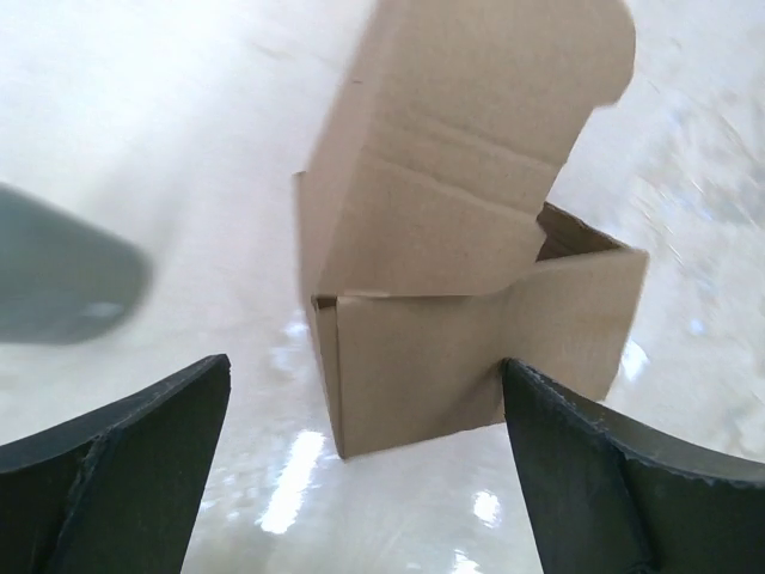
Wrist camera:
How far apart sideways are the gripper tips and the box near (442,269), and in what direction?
Right by 2.2 cm.
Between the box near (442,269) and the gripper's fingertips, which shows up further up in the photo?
The box near (442,269).
